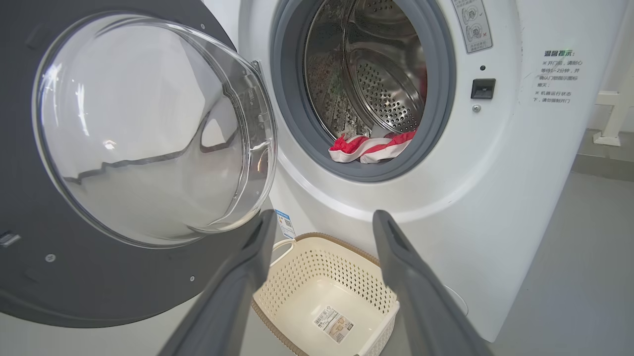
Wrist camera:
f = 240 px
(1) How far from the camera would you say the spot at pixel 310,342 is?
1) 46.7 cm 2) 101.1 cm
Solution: 1
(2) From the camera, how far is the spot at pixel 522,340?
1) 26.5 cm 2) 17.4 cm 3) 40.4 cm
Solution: 3
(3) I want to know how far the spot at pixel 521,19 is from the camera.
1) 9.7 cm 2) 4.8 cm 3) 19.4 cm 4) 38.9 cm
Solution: 3
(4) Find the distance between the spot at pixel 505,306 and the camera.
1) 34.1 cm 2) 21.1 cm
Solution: 1
